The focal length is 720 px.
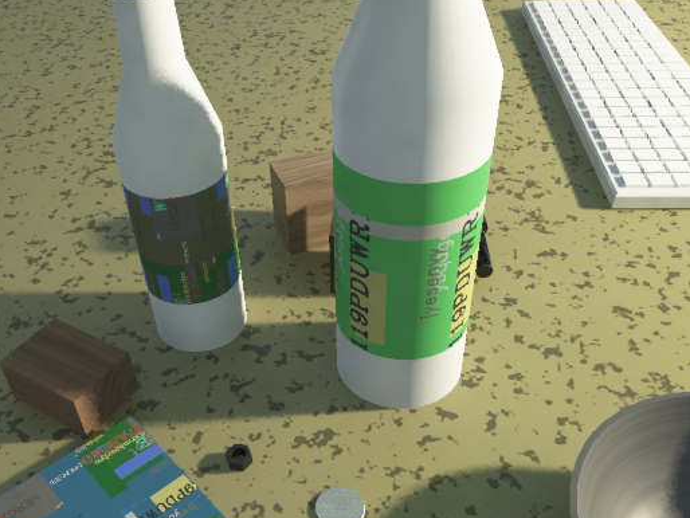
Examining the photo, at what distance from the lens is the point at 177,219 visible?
391 mm

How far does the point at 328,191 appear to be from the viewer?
51.3 centimetres

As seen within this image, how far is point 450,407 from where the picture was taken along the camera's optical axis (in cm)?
41.5

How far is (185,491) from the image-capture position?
1.163 feet

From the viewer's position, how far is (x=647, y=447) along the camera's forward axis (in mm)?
360

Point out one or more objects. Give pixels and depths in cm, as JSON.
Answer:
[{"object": "nut", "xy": [235, 452], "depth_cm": 38.5}, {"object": "bottle", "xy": [171, 160], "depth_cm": 37.0}, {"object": "block", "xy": [302, 200], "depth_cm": 50.9}, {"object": "coin", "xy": [340, 509], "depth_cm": 35.8}]

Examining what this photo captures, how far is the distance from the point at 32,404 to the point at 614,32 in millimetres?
703

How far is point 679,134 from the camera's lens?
2.074ft

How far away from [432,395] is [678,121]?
1.271 feet

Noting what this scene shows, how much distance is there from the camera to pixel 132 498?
351 millimetres

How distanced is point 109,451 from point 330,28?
65.5 centimetres

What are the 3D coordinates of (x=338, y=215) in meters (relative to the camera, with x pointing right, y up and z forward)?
(-0.003, 0.021, 0.361)

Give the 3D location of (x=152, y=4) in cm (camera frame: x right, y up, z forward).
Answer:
(-9.0, 11.8, 33.9)

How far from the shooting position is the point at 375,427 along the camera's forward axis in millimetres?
403
